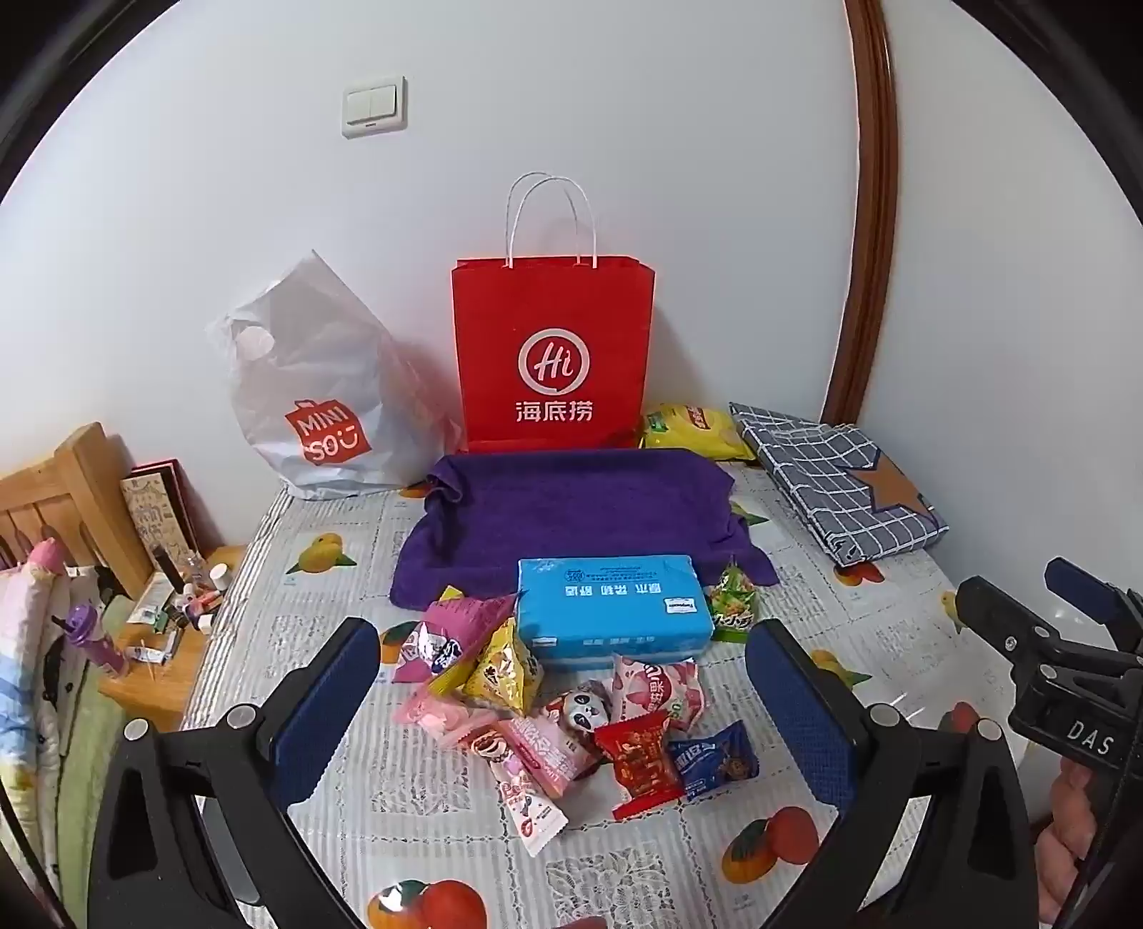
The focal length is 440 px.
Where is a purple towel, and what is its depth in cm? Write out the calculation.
Pixel: (493, 511)
Edges: (410, 534), (731, 511)
Size in pixels = sqrt((731 - 410)**2 + (534 - 511)**2) = 322 px
Actual size ~ 34.5 cm
Depth = focal length * actual size / size in pixels = 440 * 34.5 / 322 = 47.1 cm
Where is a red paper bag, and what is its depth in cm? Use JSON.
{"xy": [553, 336], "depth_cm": 47.8}
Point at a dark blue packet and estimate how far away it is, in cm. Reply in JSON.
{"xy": [708, 762], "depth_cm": 25.6}
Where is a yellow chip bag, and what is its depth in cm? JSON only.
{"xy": [506, 675], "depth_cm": 27.8}
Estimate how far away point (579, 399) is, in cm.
52.9
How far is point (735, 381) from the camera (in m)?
0.69
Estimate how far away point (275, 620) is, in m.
0.36
